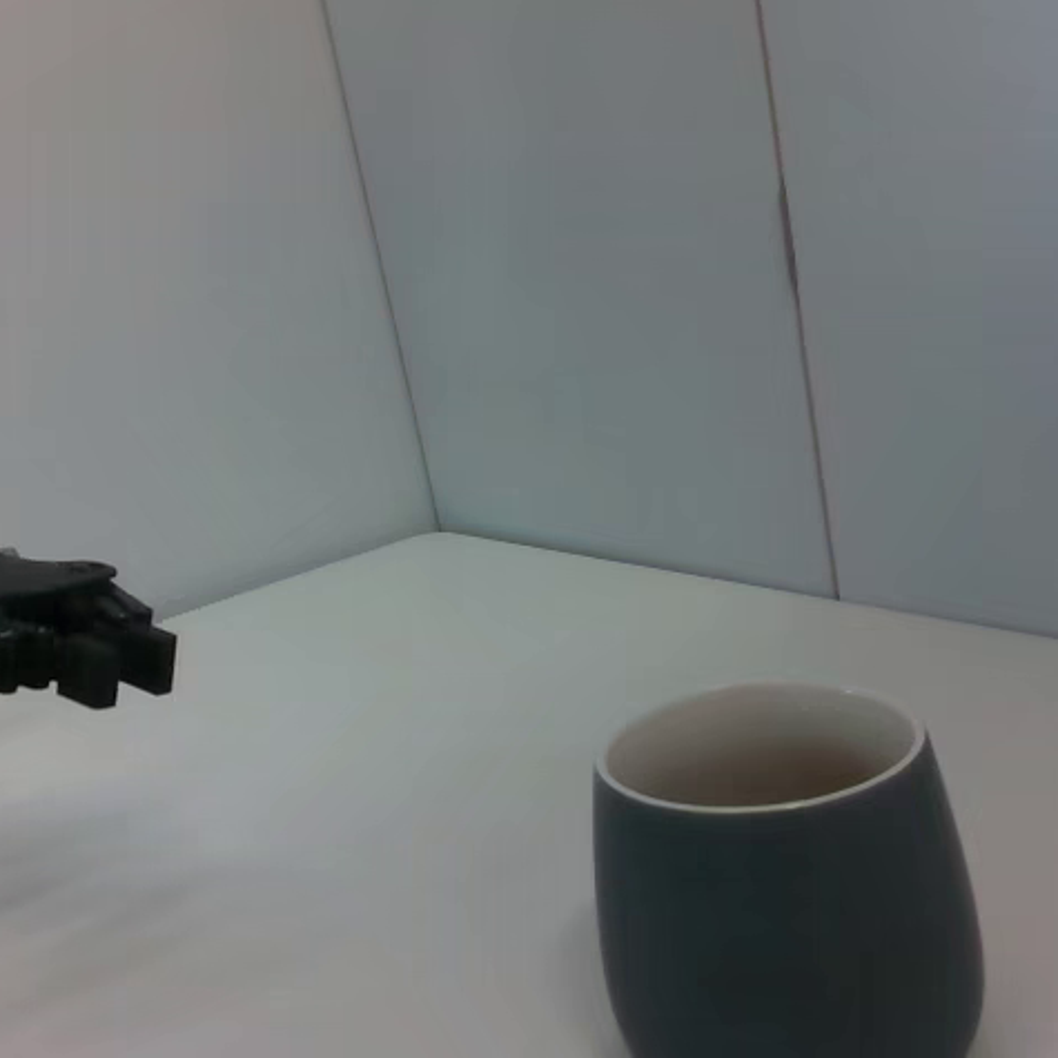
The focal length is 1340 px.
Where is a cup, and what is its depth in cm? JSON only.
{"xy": [785, 903], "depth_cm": 30.9}
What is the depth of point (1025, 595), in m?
0.603
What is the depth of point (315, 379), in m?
0.993
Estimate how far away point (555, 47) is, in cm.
76.1
